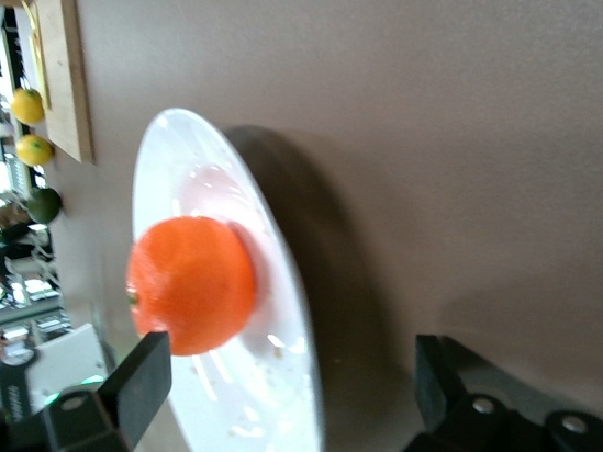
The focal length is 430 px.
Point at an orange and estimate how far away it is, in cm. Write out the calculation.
Pixel: (191, 282)
Endpoints: (177, 217), (205, 351)
Apparent span = √((205 - 177)² + (351 - 217)²) = 137 px
Real span ≈ 6.8 cm
Depth = focal length × real span / apparent span = 430 × 6.8 / 137 = 21.3 cm
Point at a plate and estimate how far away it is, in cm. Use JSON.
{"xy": [247, 396], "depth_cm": 25.4}
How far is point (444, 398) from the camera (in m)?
0.114
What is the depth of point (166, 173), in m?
0.263
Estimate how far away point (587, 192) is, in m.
0.104
